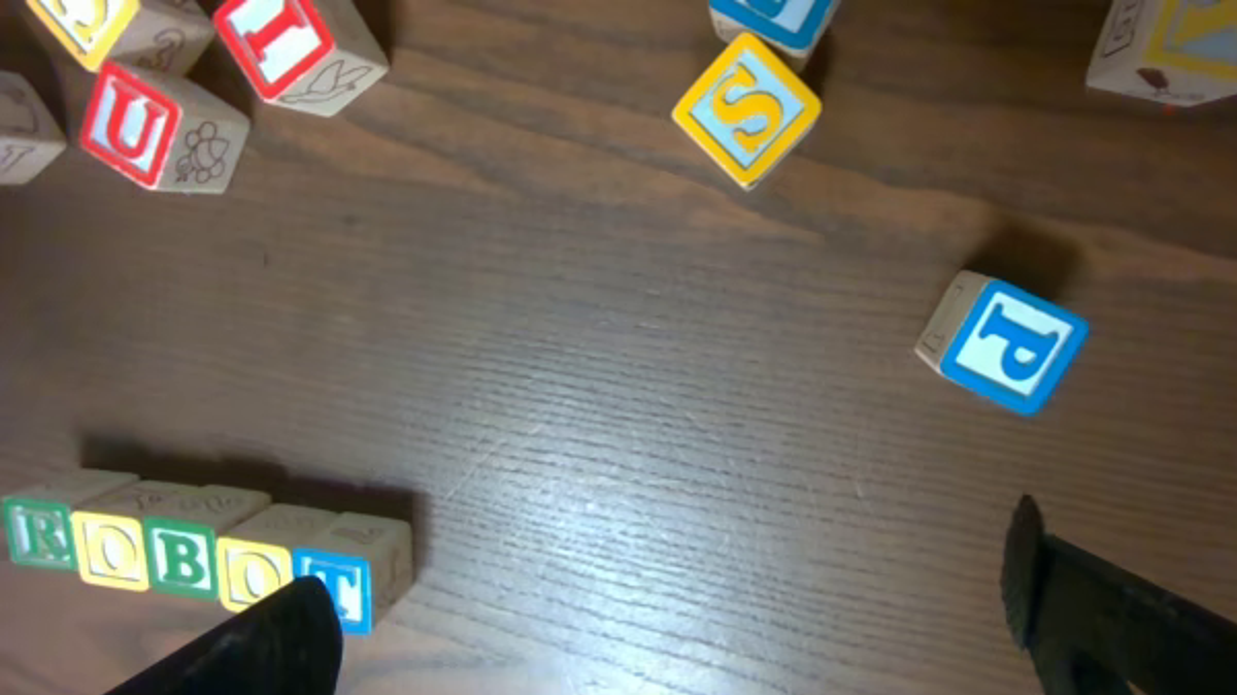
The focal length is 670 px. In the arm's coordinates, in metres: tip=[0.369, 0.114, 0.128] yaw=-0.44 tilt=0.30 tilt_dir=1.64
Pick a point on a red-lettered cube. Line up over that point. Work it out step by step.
Red-lettered cube: at (299, 42)
Going straight down, the gripper lands at: (716, 406)
Offset right in the image ≈ -0.120 m
Offset up in the image ≈ 0.111 m
Image right, in the arm's axes = (cos(yaw), sin(yaw)) = (cos(-0.44), sin(-0.44)) = (0.905, -0.426)
Image up, in the arm's axes = (-sin(yaw), cos(yaw)) = (0.426, 0.905)
Move = offset right · image right + offset up · image up = -0.120 · (0.905, -0.426) + 0.111 · (0.426, 0.905) = (-0.061, 0.152) m
New position = tip + move = (0.369, 0.114) + (-0.061, 0.152) = (0.308, 0.266) m
Length of the move = √((-0.061)² + 0.152²) = 0.164 m
Already lined up (within 0.02 m)? 0.164 ≥ 0.02, so no
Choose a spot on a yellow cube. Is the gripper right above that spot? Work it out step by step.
Yellow cube: at (749, 110)
Going straight down, the gripper lands at: (716, 406)
Offset right in the image ≈ 0.009 m
Offset up in the image ≈ 0.088 m
Image right, in the arm's axes = (cos(yaw), sin(yaw)) = (cos(-0.44), sin(-0.44)) = (0.905, -0.426)
Image up, in the arm's axes = (-sin(yaw), cos(yaw)) = (0.426, 0.905)
Move = offset right · image right + offset up · image up = 0.009 · (0.905, -0.426) + 0.088 · (0.426, 0.905) = (0.046, 0.076) m
New position = tip + move = (0.369, 0.114) + (0.046, 0.076) = (0.415, 0.190) m
Length of the move = √(0.046² + 0.076²) = 0.089 m
Lined up (within 0.02 m)? 0.089 ≥ 0.02, so no
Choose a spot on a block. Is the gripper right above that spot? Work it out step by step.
Block: at (1000, 341)
Going straight down, the gripper lands at: (716, 406)
Offset right in the image ≈ 0.079 m
Offset up in the image ≈ 0.028 m
Image right, in the arm's axes = (cos(yaw), sin(yaw)) = (cos(-0.44), sin(-0.44)) = (0.905, -0.426)
Image up, in the arm's axes = (-sin(yaw), cos(yaw)) = (0.426, 0.905)
Move = offset right · image right + offset up · image up = 0.079 · (0.905, -0.426) + 0.028 · (0.426, 0.905) = (0.083, -0.008) m
New position = tip + move = (0.369, 0.114) + (0.083, -0.008) = (0.452, 0.106) m
Length of the move = √(0.083² + (-0.008)²) = 0.083 m
Lined up (within 0.02 m)? 0.083 ≥ 0.02, so no
